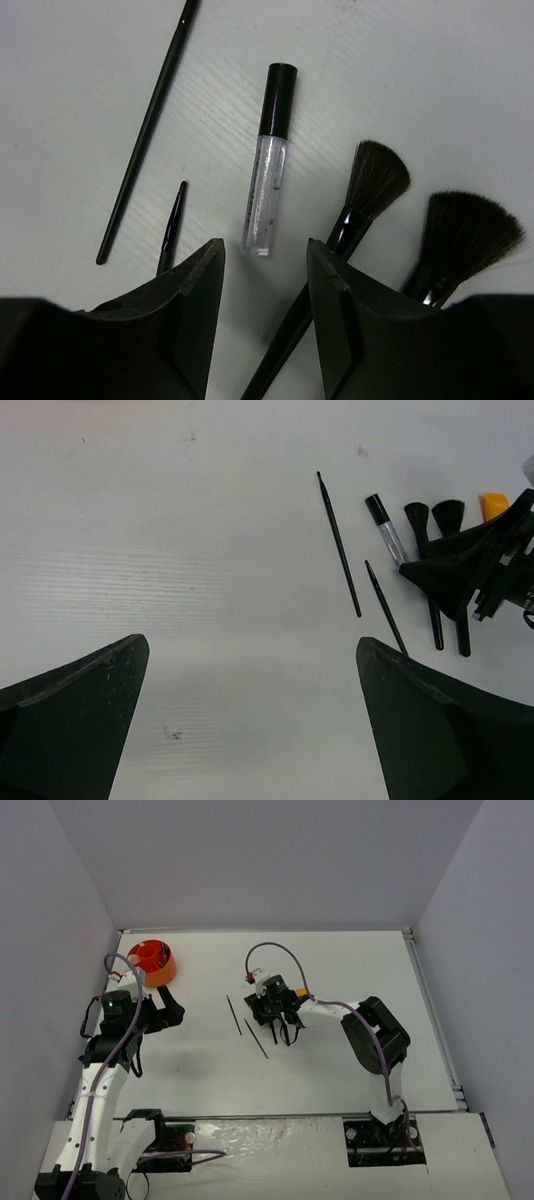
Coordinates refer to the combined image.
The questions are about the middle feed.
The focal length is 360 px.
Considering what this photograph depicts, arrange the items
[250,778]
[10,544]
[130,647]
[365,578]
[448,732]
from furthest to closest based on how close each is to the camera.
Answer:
1. [365,578]
2. [250,778]
3. [10,544]
4. [130,647]
5. [448,732]

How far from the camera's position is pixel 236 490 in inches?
13.69

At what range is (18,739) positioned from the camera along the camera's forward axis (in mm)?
72

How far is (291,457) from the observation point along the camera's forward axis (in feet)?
1.22

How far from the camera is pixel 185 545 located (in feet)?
1.07

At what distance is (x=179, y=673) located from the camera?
314 mm

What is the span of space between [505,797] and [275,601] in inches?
11.51

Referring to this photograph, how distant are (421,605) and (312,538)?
0.510 ft

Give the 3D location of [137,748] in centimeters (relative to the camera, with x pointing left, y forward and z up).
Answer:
(10.9, 29.7, -12.5)

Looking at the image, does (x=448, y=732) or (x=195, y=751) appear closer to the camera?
(x=448, y=732)

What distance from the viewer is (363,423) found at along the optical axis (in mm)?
409

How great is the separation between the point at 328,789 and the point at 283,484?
1.021ft

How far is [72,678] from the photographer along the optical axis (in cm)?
9.5

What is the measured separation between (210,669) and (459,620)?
0.30 metres

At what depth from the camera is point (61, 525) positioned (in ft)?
0.96

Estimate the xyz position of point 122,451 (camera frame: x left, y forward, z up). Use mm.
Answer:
(129, 315, 132)

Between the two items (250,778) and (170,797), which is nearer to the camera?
(170,797)
